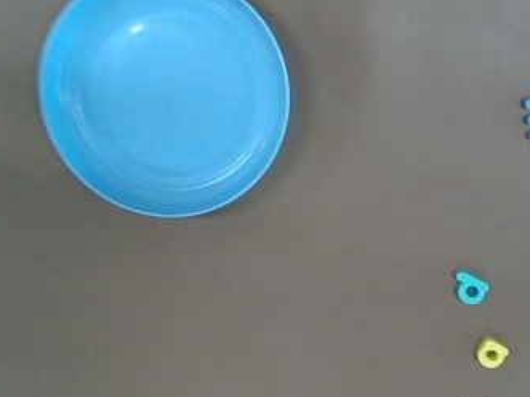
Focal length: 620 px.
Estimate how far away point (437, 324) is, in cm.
56.3
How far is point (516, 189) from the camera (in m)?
0.532
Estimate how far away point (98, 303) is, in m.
0.560
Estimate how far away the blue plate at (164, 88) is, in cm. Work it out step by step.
True size ≈ 19.7 cm
Opposite edges: (39, 92), (289, 92)
Apparent size = 289 − 39 = 250 px
Depth = focal length × true size ÷ apparent size = 620 × 19.7 ÷ 250 = 48.9 cm
